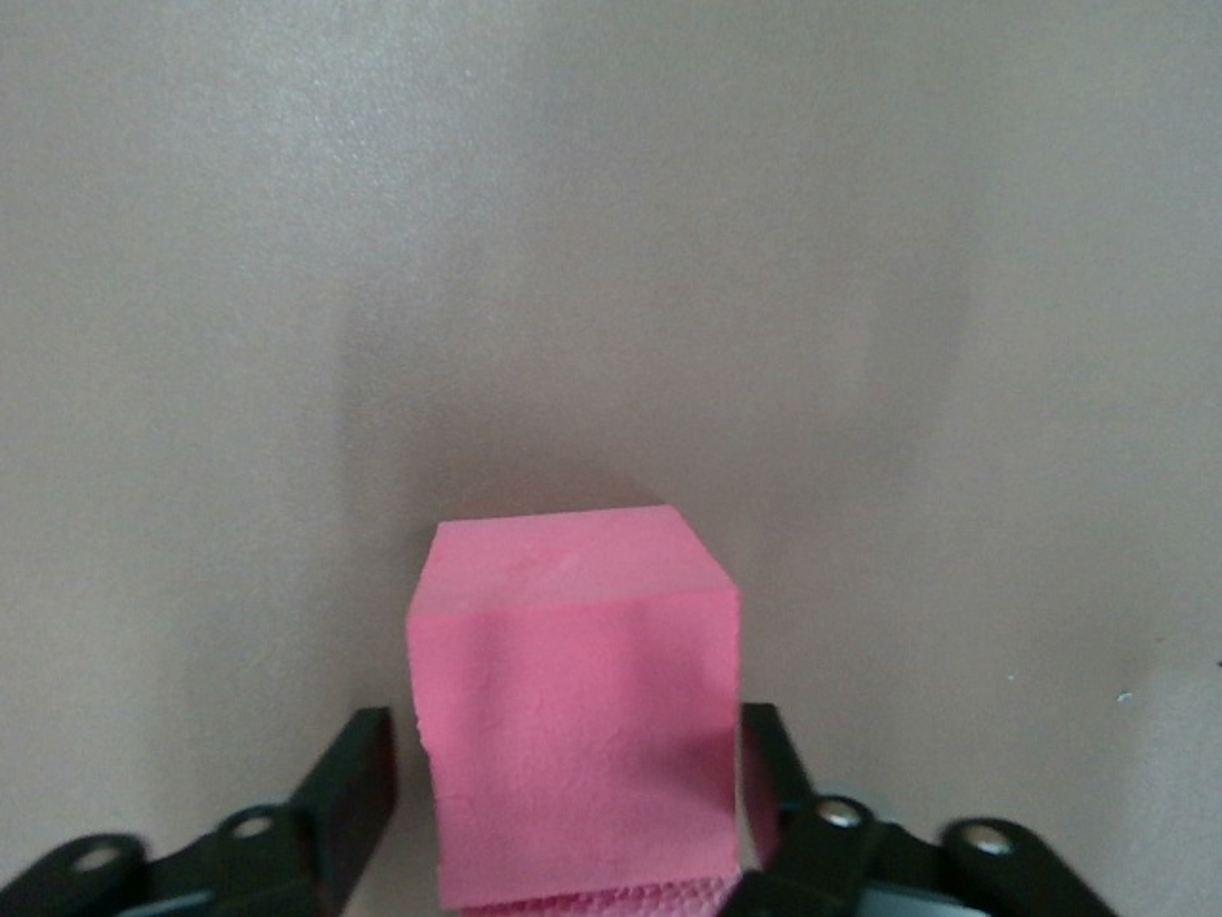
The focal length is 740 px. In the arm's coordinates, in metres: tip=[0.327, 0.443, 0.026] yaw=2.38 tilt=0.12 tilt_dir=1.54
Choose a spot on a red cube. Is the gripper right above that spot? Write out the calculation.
Red cube: at (575, 719)
Spot straight below the gripper: (566, 730)
Error right in the picture ~ 0.001 m
Error up in the picture ~ 0.022 m
Picture right, in the arm's axes = (cos(yaw), sin(yaw)) = (cos(2.38), sin(2.38)) = (-0.724, 0.690)
Picture up, in the arm's axes = (-sin(yaw), cos(yaw)) = (-0.690, -0.724)
Move = error right * picture right + error up * picture up = 0.001 * (-0.724, 0.690) + 0.022 * (-0.690, -0.724) = (-0.016, -0.015) m
New position = tip + move = (0.327, 0.443) + (-0.016, -0.015) = (0.311, 0.428) m
Length of the move = sqrt((-0.016)**2 + (-0.015)**2) = 0.022 m
Lined up (within 0.02 m)? 0.022 >= 0.02, so no
